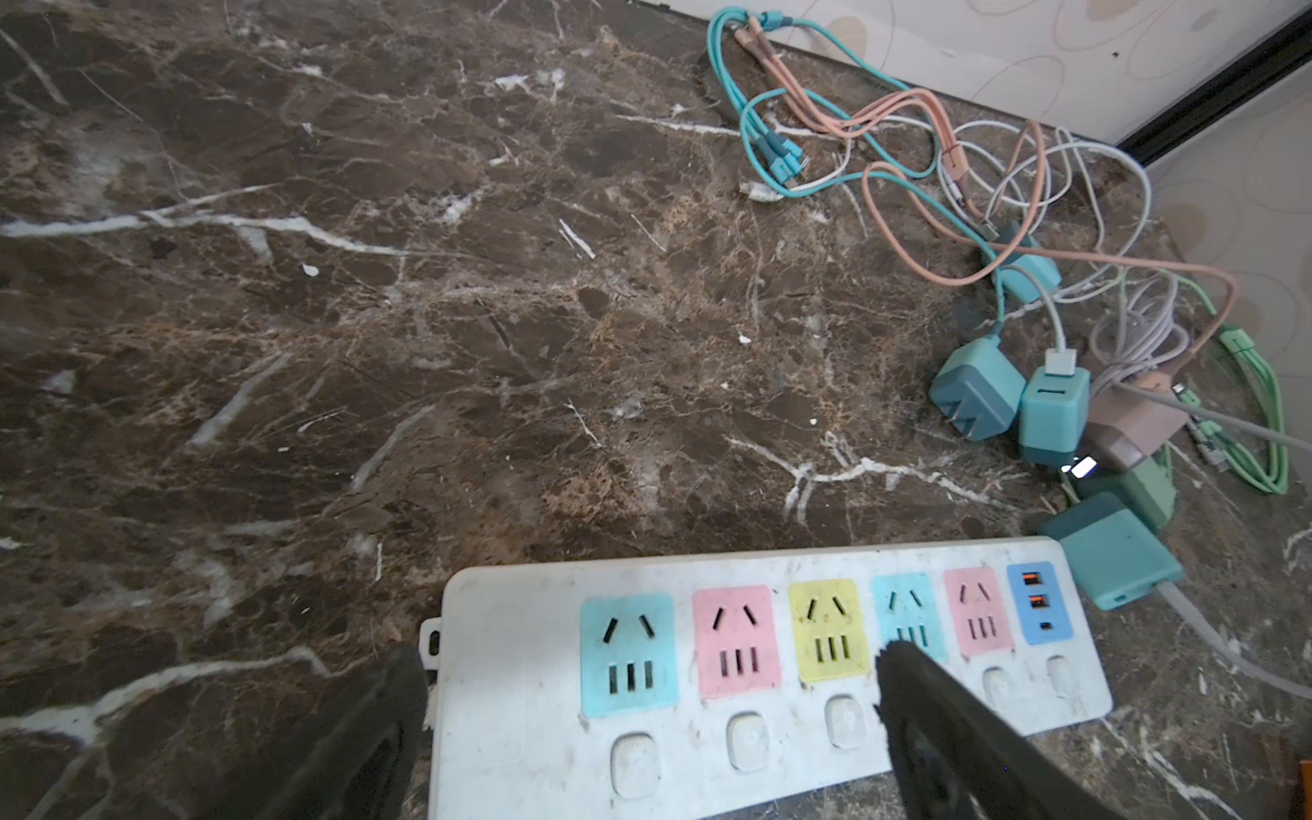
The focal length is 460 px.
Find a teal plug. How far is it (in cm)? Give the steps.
Position in the image: (1054, 400)
Edges: (1050, 465), (1056, 375)
Span in pixels = √((1056 - 1050)² + (465 - 375)²) = 90 px
Physical span ≈ 5.1 cm
Depth = focal length · physical span / span in pixels = 460 · 5.1 / 90 = 26.1 cm
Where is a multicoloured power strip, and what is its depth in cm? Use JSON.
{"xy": [649, 687], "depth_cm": 15.7}
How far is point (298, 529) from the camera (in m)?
0.165
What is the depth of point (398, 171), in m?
0.222
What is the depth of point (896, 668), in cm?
8.7
